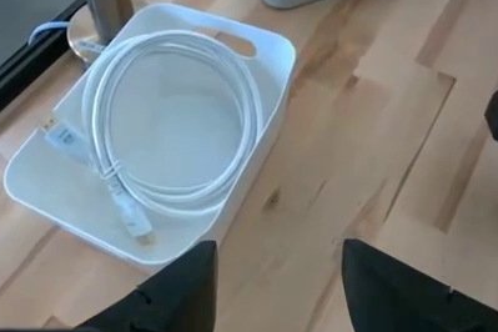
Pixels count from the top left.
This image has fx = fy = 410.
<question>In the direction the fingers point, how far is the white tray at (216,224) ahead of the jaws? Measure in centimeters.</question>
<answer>14.5 cm.</answer>
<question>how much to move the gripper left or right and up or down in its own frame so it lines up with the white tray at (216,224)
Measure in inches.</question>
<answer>Left 1.1 in, down 2.3 in.</answer>
